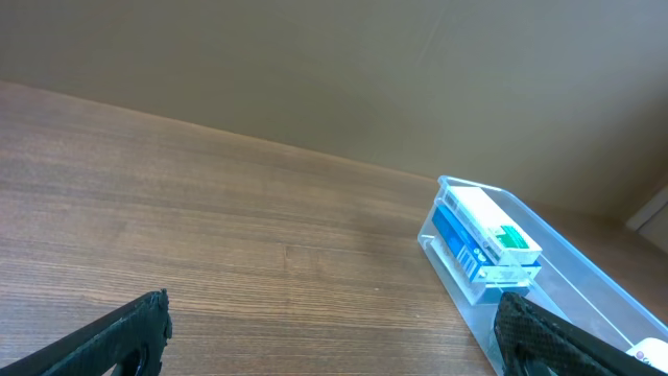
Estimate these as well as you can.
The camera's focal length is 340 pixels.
What's the z-distance of pixel x=409, y=142 from the camera? [cm]
About 66.0 centimeters
closer to camera: pixel x=281, y=96 or pixel x=487, y=267?
Pixel x=487, y=267
How far off is pixel x=37, y=64 from whoever took this picture? [cm]
About 49.0 centimeters
